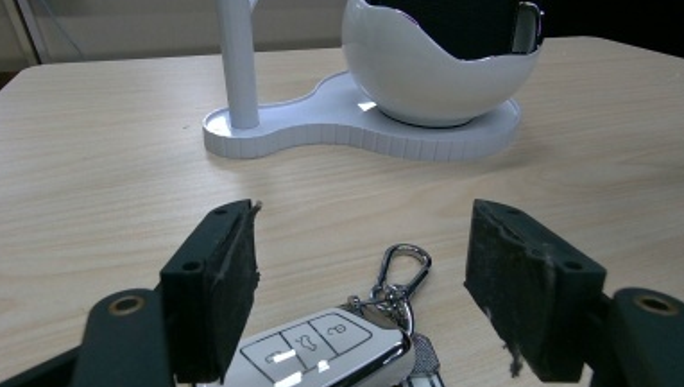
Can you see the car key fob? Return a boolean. True
